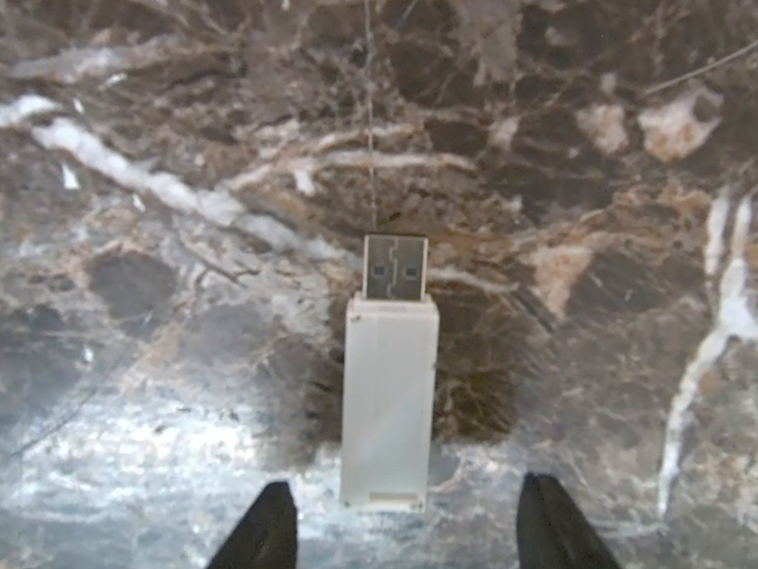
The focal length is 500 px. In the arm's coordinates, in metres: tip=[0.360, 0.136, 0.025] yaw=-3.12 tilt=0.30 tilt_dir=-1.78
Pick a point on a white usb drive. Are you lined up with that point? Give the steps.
White usb drive: at (388, 396)
Spot straight below the gripper: (411, 485)
Offset right in the image ≈ -0.005 m
Offset up in the image ≈ 0.018 m
Image right, in the arm's axes = (cos(yaw), sin(yaw)) = (cos(-3.12), sin(-3.12)) = (-1.000, -0.022)
Image up, in the arm's axes = (-sin(yaw), cos(yaw)) = (0.022, -1.000)
Move = offset right × image right + offset up × image up = -0.005 × (-1.000, -0.022) + 0.018 × (0.022, -1.000) = (0.005, -0.018) m
New position = tip + move = (0.360, 0.136) + (0.005, -0.018) = (0.365, 0.118) m
Length of the move = √(0.005² + (-0.018)²) = 0.019 m
Lined up (within 0.02 m)? 0.019 < 0.02, so yes
